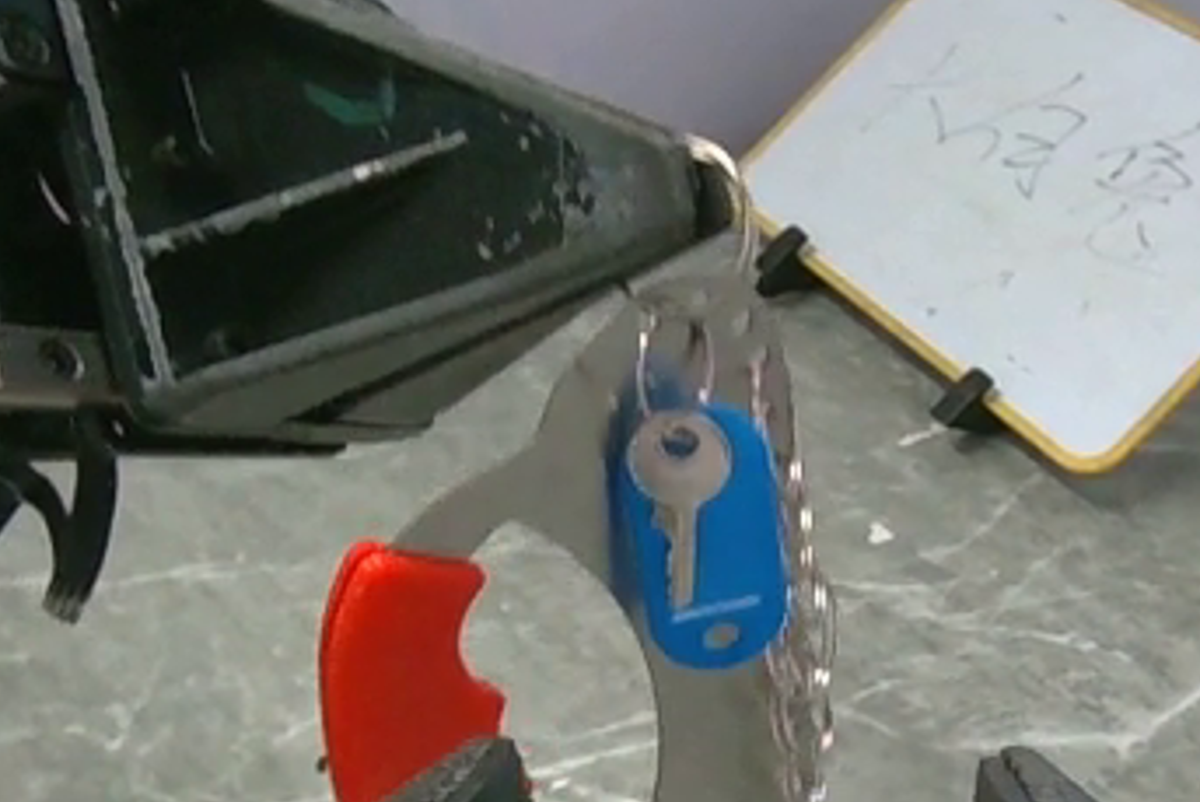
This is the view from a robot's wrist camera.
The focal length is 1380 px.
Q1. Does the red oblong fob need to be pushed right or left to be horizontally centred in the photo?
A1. Right.

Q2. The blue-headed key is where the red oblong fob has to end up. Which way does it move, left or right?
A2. Right.

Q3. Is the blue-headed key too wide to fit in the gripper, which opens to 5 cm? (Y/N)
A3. N.

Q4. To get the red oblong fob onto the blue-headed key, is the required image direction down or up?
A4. Up.

